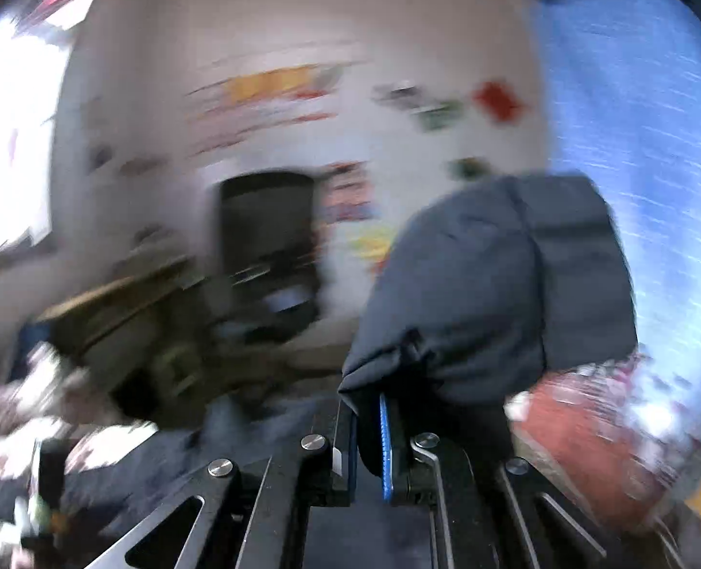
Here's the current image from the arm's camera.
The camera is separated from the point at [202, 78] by 142.4 cm.
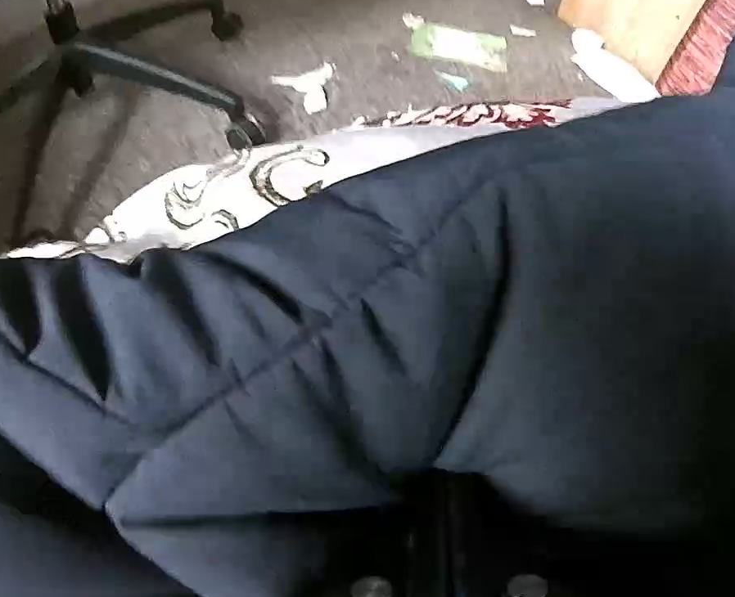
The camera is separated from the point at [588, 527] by 11.2 cm.
